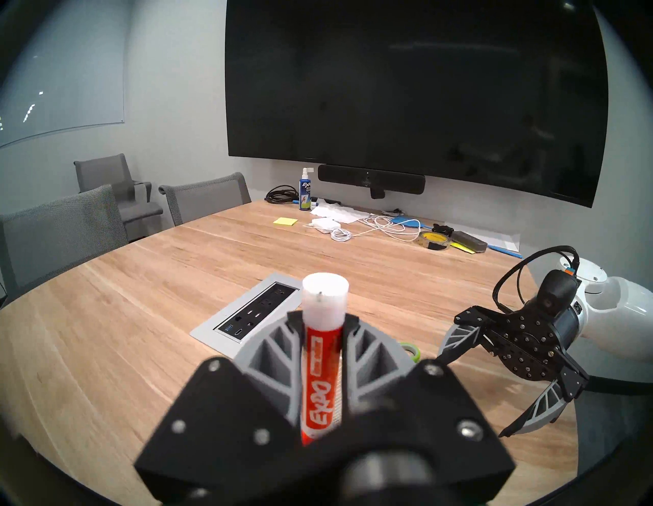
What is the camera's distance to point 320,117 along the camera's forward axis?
40.92 inches

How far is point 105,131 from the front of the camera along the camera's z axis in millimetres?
1708

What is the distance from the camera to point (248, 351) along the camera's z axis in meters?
0.085

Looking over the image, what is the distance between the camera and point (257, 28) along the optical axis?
994 mm

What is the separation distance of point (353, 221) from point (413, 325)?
619 millimetres

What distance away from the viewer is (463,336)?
242mm

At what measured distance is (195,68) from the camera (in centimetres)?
133.1

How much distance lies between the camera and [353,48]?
34.57 inches

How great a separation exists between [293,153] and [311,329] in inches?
46.23

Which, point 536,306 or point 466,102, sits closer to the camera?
point 536,306

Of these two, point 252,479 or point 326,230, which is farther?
point 326,230

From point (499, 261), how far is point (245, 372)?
2.881 feet

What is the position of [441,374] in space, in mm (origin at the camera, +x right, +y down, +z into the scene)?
(34, 37, 69)

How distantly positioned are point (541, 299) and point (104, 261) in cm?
90.3

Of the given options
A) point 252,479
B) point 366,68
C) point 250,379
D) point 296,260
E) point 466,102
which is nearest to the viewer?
point 252,479

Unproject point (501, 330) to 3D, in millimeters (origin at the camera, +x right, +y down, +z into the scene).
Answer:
(195, 87, 252)

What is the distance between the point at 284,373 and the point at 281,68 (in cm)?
129.1

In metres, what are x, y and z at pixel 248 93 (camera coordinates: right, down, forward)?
(-0.373, -0.772, 1.134)

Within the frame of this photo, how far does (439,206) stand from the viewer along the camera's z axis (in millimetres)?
1075

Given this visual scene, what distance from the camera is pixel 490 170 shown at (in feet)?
2.737

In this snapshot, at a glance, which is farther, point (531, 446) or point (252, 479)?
point (531, 446)

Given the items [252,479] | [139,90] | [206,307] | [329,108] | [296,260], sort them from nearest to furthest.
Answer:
[252,479] → [206,307] → [296,260] → [329,108] → [139,90]

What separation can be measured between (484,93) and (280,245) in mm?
866
